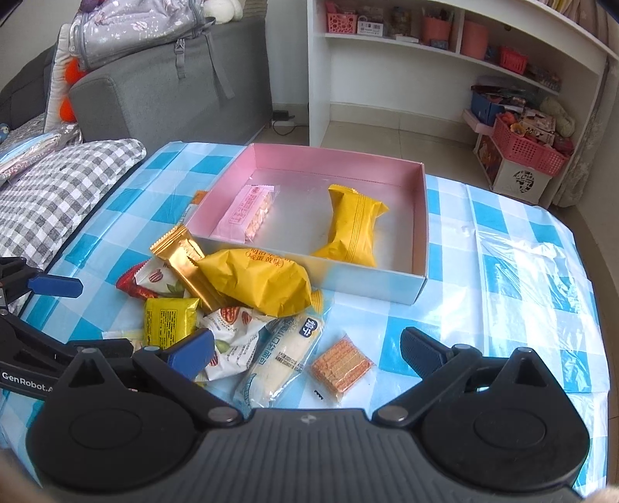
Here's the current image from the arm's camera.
The distance between the lens and pixel 397,350 is 24.4 centimeters.
Pixel 422,308 and pixel 240,291 differ in depth, and the closer of them is pixel 240,291.
Between pixel 133,458 and pixel 383,69, the more distant from the lens is pixel 383,69.
From the camera's viewpoint, the farther of pixel 296,262 and pixel 105,394 is pixel 296,262.
Taking depth into account, pixel 296,262 and pixel 422,308 are 13.2 centimeters apart.
